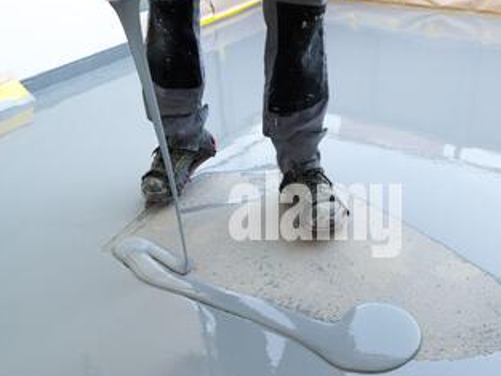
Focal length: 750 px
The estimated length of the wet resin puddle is 0.80 m.
